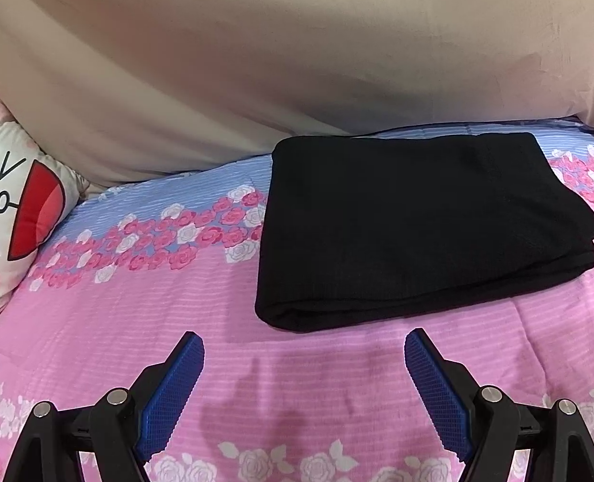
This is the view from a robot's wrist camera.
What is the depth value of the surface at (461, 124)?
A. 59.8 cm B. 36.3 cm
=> B.
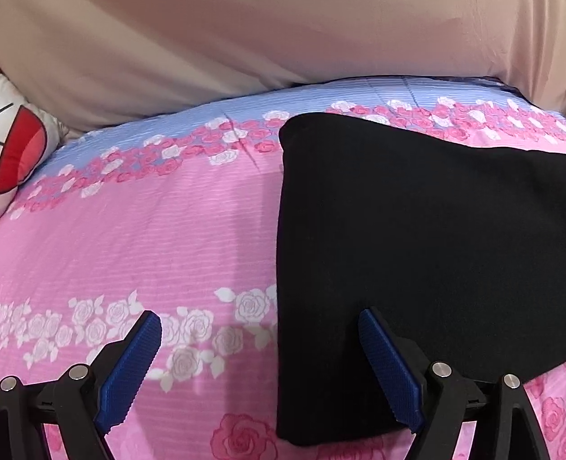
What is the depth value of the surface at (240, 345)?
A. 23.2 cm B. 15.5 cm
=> B.
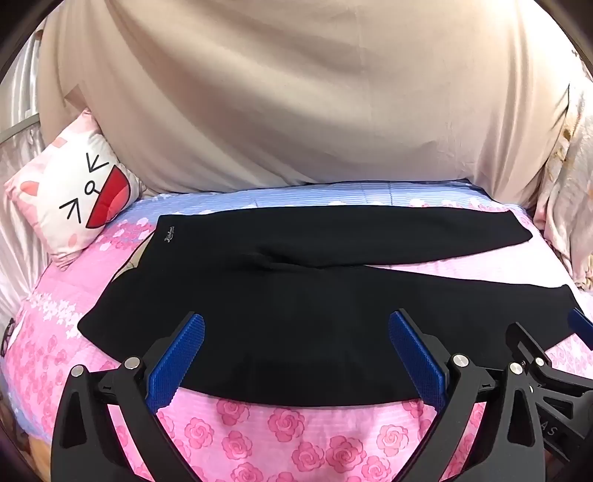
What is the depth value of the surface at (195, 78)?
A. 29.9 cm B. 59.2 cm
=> A.
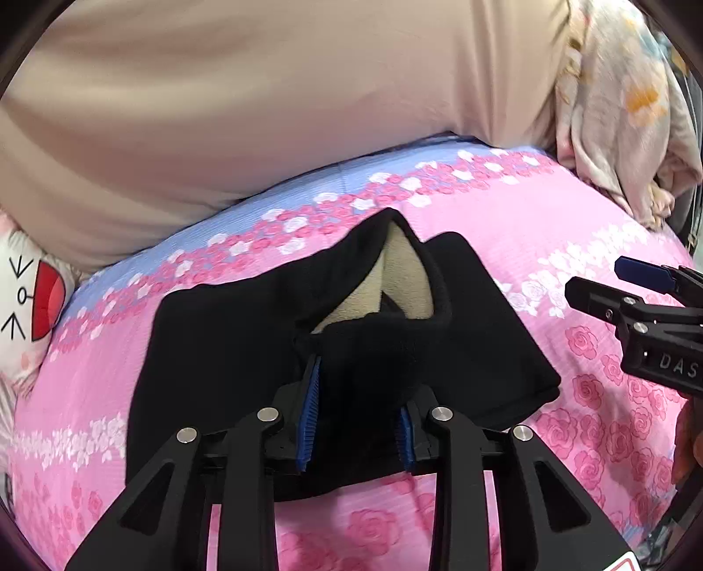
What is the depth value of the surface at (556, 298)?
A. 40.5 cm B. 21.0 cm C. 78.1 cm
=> B.
